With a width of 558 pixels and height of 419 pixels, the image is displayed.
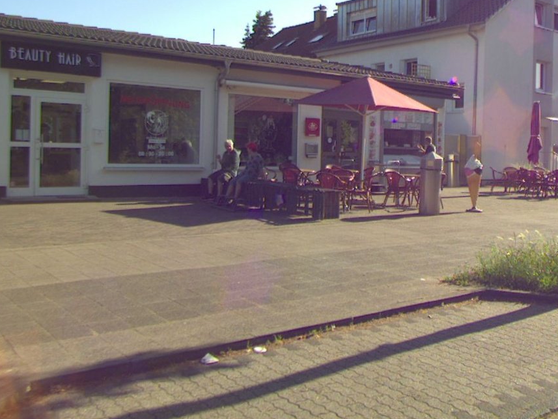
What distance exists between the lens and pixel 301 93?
1750 centimetres

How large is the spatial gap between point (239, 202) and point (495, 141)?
15.4 meters

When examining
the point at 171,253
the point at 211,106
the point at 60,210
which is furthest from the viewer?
the point at 211,106

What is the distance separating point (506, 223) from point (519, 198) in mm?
6036

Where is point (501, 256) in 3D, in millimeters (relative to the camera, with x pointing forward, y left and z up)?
(7295, -2548, -517)

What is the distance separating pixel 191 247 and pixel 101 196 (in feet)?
20.4

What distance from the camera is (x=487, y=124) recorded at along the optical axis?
25.5 meters

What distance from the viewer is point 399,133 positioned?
22.2 metres

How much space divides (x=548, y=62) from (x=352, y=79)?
672 inches

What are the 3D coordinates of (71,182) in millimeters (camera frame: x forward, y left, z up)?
(15252, 4725, 620)

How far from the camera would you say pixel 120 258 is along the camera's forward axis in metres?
7.99

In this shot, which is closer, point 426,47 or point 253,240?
point 253,240

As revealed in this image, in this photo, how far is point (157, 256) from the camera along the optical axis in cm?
810

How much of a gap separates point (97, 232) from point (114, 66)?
584 centimetres

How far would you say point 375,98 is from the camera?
13.7 m

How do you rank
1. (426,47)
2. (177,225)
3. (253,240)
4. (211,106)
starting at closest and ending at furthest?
(253,240)
(177,225)
(211,106)
(426,47)

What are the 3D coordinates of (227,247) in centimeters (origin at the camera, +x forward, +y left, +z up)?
(883, 68, -49)

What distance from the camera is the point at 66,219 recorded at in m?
11.1

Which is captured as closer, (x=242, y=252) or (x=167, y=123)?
(x=242, y=252)

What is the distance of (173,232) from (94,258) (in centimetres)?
227

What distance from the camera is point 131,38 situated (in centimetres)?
1493

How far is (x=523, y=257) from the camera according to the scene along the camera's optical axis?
7.26 metres

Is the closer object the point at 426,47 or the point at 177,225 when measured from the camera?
the point at 177,225
